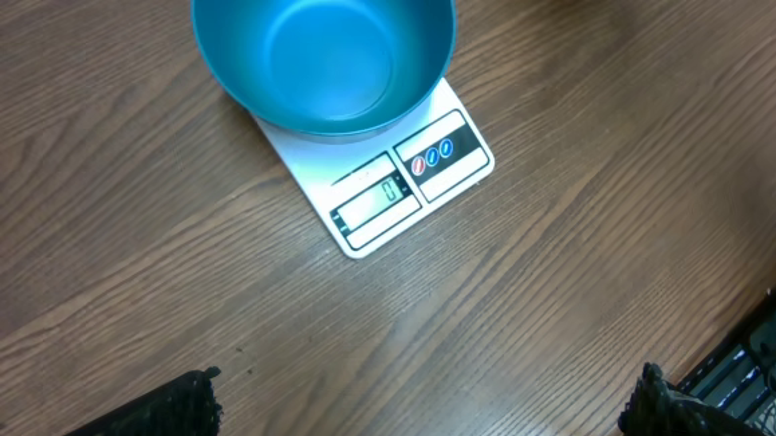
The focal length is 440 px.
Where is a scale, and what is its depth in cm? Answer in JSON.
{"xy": [377, 181], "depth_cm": 35.6}
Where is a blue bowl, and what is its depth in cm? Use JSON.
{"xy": [329, 65], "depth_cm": 34.5}
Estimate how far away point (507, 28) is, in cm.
41.5
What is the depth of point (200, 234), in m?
0.35
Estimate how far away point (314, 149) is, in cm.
34.7
